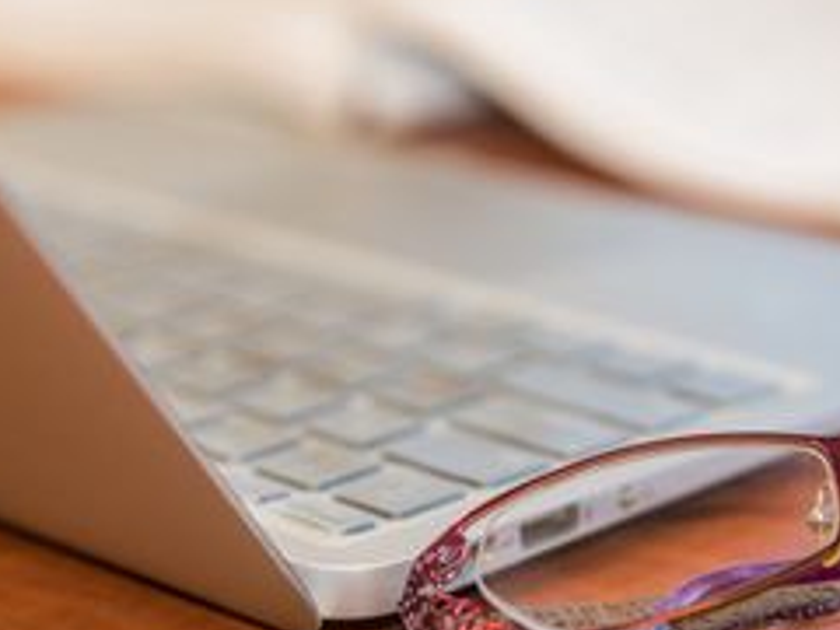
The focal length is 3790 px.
Q: Let me know the depth of the laptop keyboard. Reply in plain English.
A: The camera is 63.8 cm from the laptop keyboard.
